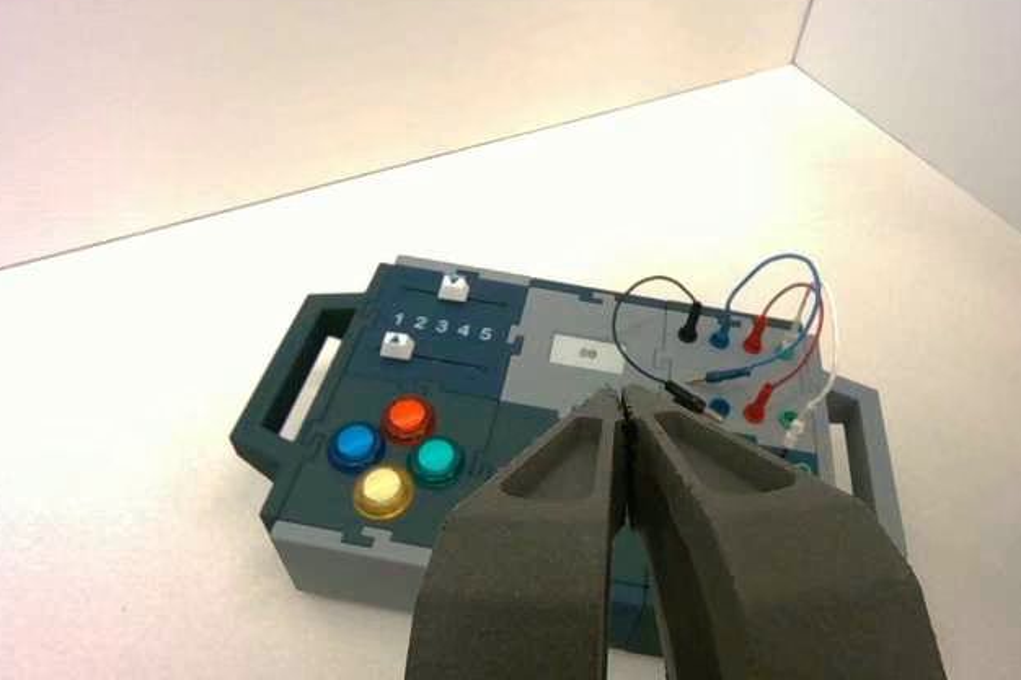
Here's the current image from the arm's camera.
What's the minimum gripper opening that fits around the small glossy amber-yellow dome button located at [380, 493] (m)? 0.031 m
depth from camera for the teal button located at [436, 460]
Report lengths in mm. 399 mm
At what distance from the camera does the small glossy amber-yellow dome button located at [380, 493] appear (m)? 0.382 m
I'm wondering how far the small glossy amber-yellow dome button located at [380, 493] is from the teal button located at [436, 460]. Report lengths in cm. 3.5 cm
